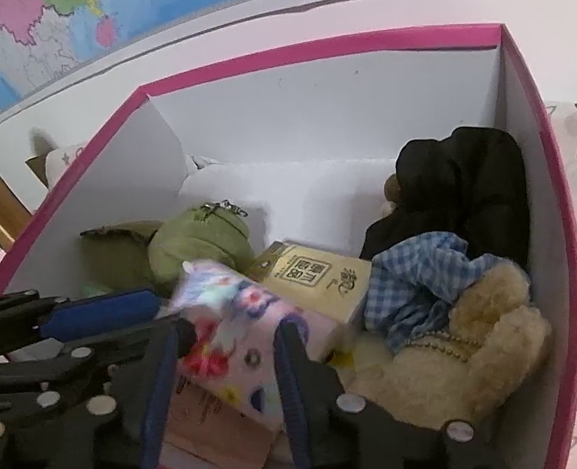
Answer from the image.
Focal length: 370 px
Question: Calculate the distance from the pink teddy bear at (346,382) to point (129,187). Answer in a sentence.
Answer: This photo doesn't show any pink teddy bear.

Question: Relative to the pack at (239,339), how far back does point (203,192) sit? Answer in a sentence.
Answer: Behind the pack at (239,339), at a greater camera distance, sits point (203,192), by 17.5 centimetres.

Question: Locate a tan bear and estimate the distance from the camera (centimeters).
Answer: (470,345), 11.7 centimetres

